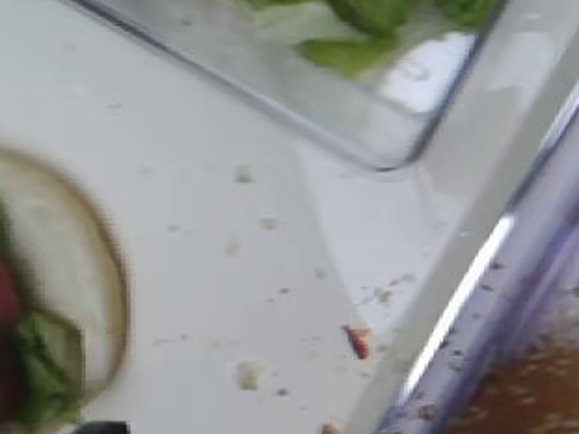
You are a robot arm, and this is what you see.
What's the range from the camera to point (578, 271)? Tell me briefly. I'd say 9.4 in.
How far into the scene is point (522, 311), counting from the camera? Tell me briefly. The depth is 9.7 in.
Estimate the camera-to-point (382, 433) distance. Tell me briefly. Roughly 10.4 in.
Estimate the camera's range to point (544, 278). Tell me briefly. That's 9.5 in.
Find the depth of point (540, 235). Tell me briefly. I'd say 9.4 in.
